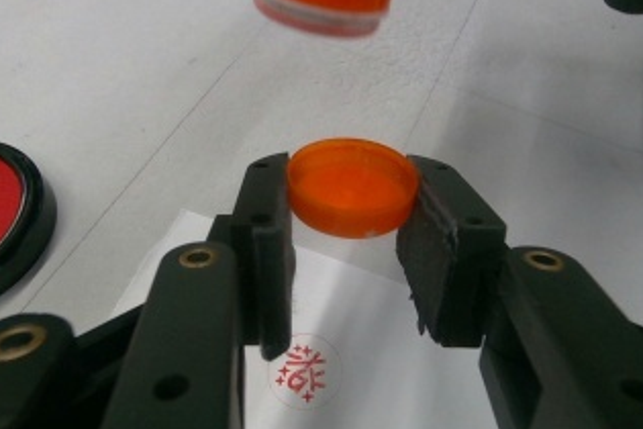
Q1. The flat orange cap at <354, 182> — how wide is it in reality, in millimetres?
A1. 24

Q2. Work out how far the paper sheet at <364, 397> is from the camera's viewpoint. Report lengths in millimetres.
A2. 138

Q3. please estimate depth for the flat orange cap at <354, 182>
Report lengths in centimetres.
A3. 8.4

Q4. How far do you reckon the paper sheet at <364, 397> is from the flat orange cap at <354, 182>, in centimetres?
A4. 8.2

